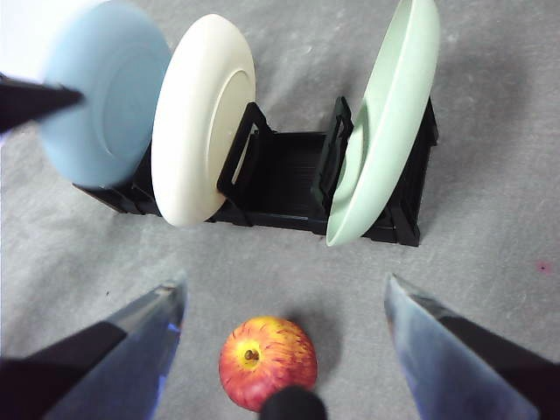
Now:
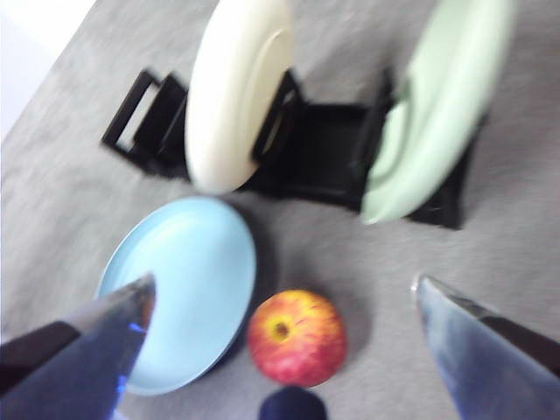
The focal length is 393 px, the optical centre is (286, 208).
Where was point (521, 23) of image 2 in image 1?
[463, 49]
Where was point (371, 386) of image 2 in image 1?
[343, 405]
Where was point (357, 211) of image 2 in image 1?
[323, 234]
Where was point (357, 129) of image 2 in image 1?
[319, 156]
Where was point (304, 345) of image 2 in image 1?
[272, 370]
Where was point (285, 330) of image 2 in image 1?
[255, 356]
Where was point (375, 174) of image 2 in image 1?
[338, 197]
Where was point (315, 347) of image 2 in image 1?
[283, 371]
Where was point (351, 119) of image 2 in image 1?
[313, 146]
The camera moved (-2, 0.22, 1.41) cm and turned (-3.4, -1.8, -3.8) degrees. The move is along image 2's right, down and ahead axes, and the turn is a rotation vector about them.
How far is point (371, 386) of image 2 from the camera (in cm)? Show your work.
Same point in image 1: (343, 405)
Lens distortion: small
With the camera's turn undone = (343, 405) rotated by (3.4, 1.8, 3.8) degrees = (342, 381)
Shift in x = 342 − 371 = -29 px
Pixels from centre = 342 − 286 = 56 px
Depth = (focal length × move right − pixels from centre × move ahead) / shift = (393 × (-2) − 56 × 1.41) / (-29) = (-786 − 78.96) / (-29) = -864.96 / (-29) = 29.8 cm
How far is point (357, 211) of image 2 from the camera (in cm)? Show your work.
Same point in image 1: (323, 234)
Lens distortion: small
With the camera's turn undone = (323, 234) rotated by (3.4, 1.8, 3.8) degrees = (334, 214)
Shift in x = 334 − 357 = -23 px
Pixels from centre = 334 − 286 = 48 px
Depth = (focal length × move right − pixels from centre × move ahead) / shift = (393 × (-2) − 48 × 1.41) / (-23) = (-786 − 67.68) / (-23) = -853.68 / (-23) = 37.1 cm
